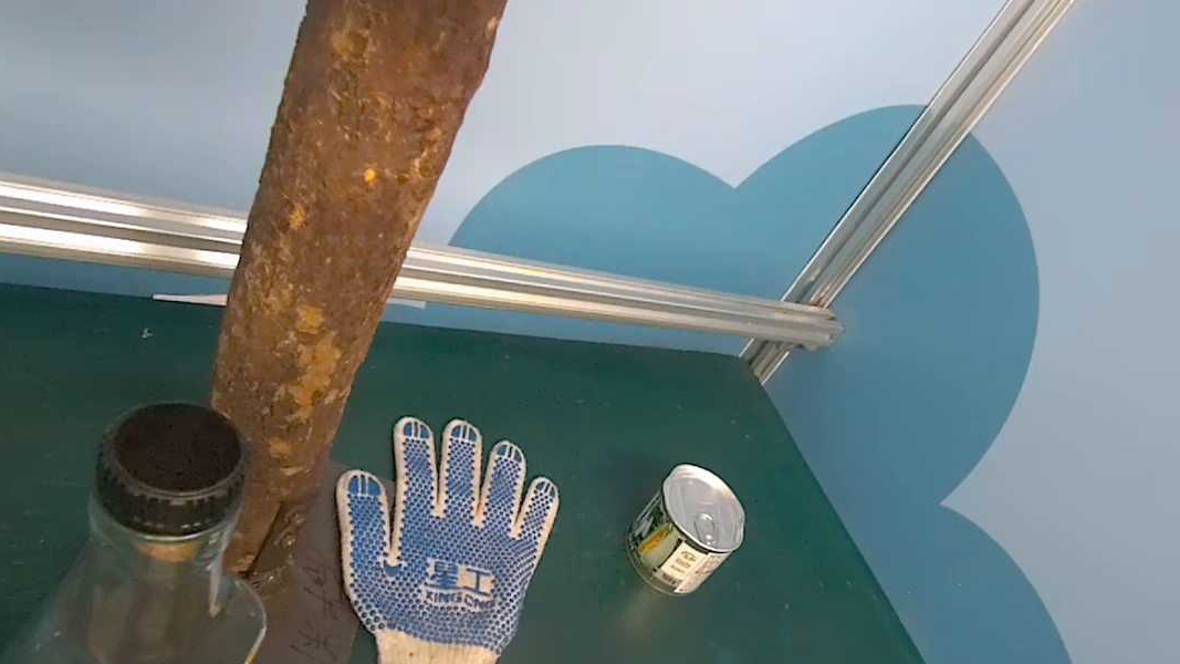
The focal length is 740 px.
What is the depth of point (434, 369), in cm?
57.6
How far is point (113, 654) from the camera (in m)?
0.19
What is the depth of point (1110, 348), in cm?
60.7
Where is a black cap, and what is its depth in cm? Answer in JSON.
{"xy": [173, 470], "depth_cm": 16.2}
